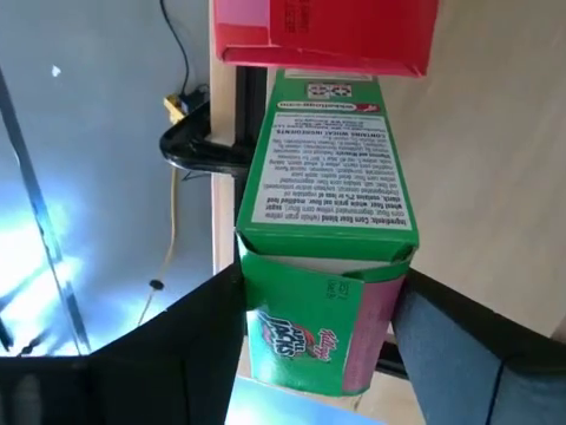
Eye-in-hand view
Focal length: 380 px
- camera proximity the green box located at 320,177 vs pixel 509,247: The green box located at 320,177
- distant one of pixel 264,307, pixel 433,70: Pixel 433,70
- pixel 264,307 to the green box located at 320,177 straight line: 1.4 inches
- pixel 381,178 range from camera: 3.8 inches
- closest to lens, pixel 360,341 or pixel 452,377: Pixel 452,377
- real distance pixel 24,242 to pixel 452,377: 91.3 inches
